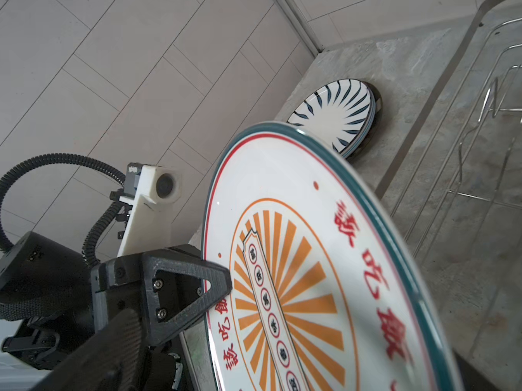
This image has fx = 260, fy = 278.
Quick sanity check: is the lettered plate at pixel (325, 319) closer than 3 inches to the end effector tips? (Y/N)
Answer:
Y
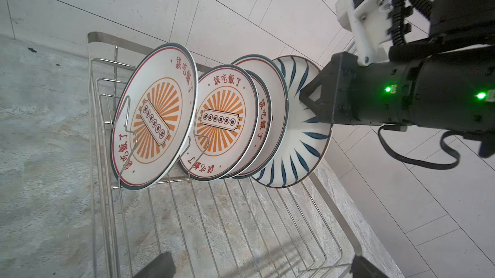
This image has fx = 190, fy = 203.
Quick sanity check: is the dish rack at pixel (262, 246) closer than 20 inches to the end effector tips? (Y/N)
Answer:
Y
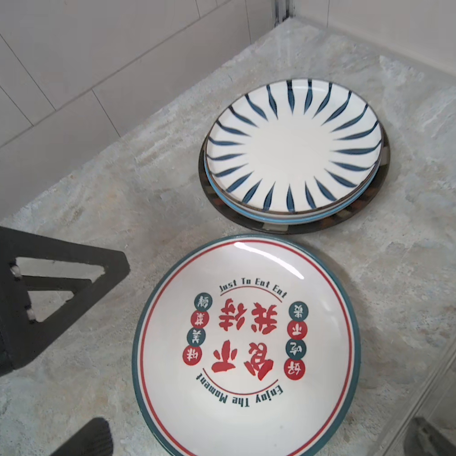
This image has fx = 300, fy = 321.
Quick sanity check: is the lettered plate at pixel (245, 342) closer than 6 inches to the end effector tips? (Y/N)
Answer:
N
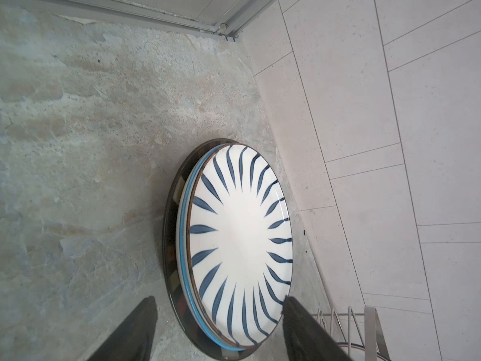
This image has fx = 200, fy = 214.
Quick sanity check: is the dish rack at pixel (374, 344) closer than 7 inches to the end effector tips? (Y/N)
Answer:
N
